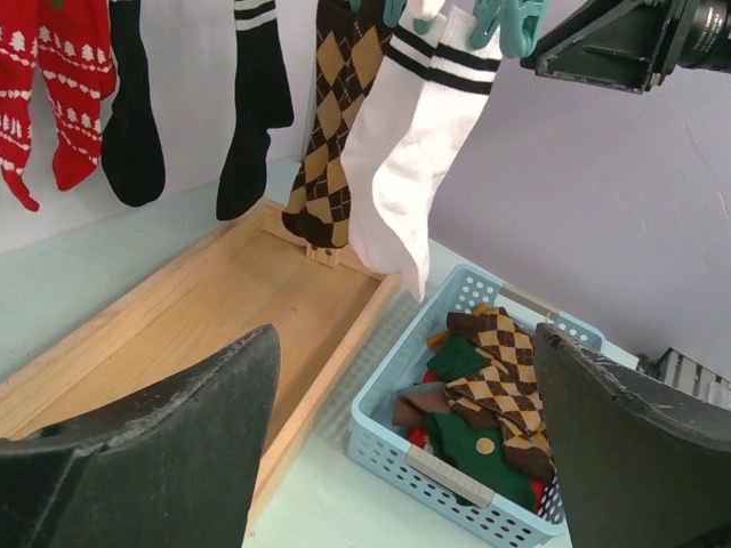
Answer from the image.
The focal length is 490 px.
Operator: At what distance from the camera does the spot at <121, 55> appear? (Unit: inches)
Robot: 20.4
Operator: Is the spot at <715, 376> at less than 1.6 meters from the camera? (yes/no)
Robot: Yes.
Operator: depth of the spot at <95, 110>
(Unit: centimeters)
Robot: 49.0
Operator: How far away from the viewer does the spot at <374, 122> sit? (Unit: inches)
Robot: 15.5
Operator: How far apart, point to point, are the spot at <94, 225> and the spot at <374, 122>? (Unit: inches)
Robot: 18.8
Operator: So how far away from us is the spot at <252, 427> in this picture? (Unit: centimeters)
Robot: 12.6
